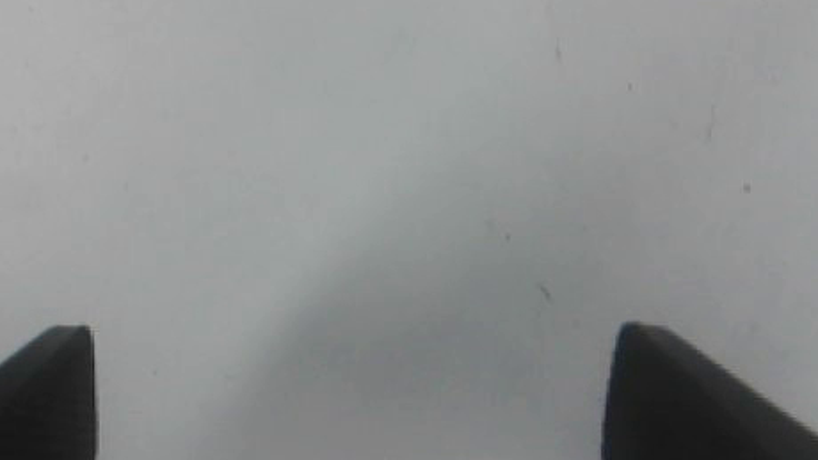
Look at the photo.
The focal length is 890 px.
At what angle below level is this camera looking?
78°

